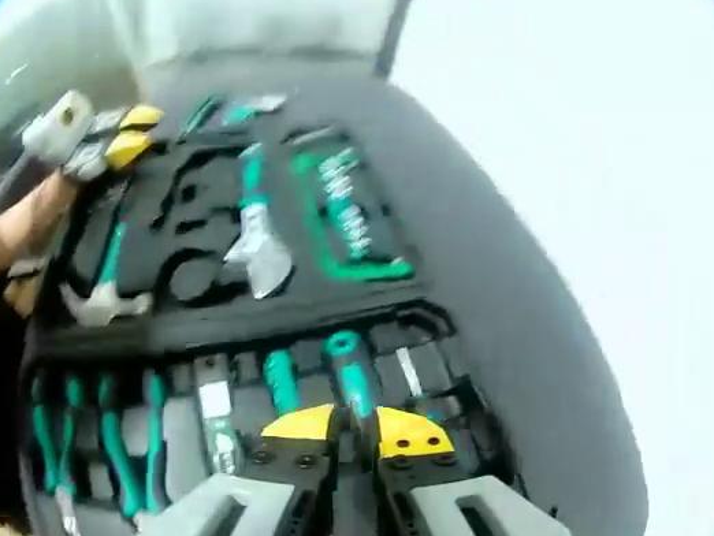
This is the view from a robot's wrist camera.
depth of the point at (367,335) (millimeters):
205
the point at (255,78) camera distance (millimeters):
555
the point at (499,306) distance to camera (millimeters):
263
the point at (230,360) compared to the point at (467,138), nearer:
point at (230,360)
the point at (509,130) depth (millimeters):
416
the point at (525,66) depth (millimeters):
334
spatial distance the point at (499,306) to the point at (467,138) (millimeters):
413
